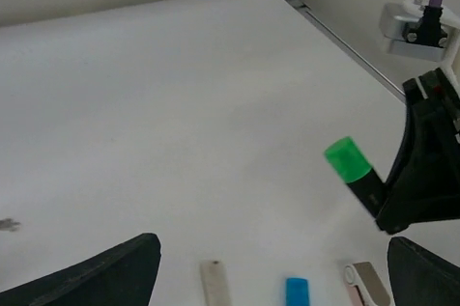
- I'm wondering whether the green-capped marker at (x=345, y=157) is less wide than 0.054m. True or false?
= True.
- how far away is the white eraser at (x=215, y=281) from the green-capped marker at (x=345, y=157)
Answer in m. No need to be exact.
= 0.18
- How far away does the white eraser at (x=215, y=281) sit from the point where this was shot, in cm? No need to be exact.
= 37
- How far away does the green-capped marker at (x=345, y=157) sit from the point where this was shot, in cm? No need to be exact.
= 30
